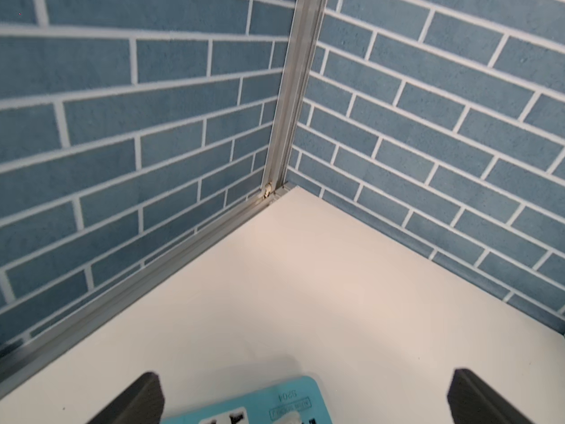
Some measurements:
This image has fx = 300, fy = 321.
- horizontal and vertical fingertip correction for the blue power strip at pixel column 249, row 419 (inches; count right and down as positive): -1.7, 6.1
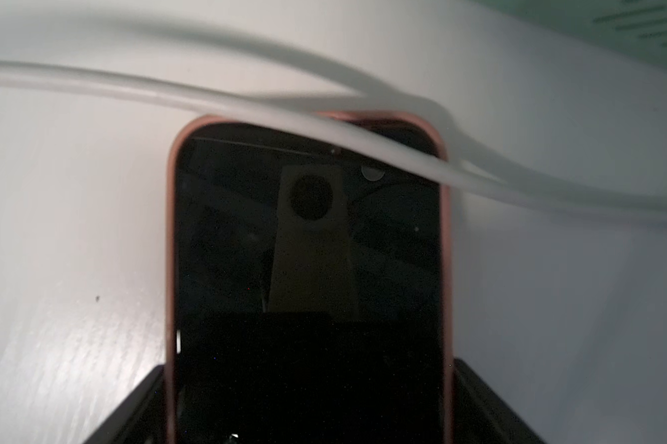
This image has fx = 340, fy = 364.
- horizontal and vertical fingertip correction for the phone at pixel column 307, row 234 (inches; use signs: + is right and down): 0.1, -1.5
